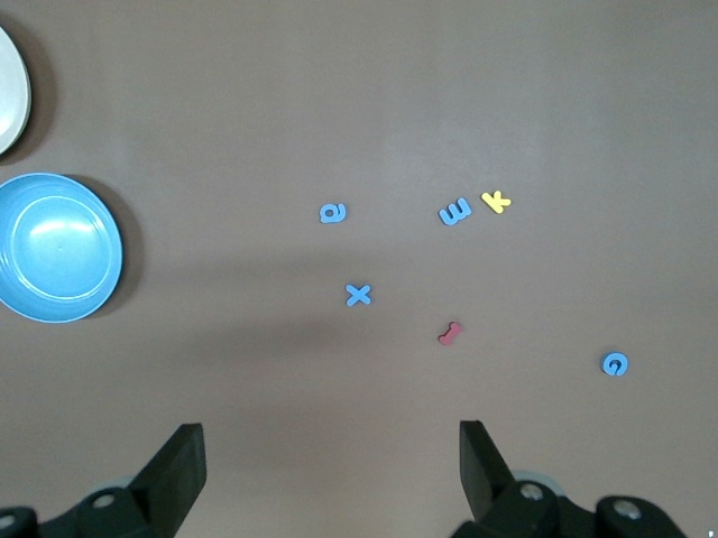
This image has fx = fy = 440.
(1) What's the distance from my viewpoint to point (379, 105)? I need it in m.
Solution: Measured from the camera, point (379, 105) is 0.551 metres away.
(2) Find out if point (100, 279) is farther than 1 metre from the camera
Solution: No.
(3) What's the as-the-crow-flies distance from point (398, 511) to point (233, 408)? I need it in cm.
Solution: The 3D distance between point (398, 511) and point (233, 408) comes to 28.1 centimetres.
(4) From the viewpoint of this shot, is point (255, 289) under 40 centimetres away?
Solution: No.
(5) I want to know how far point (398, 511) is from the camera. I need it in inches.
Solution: The distance between the lens and point (398, 511) is 24.6 inches.
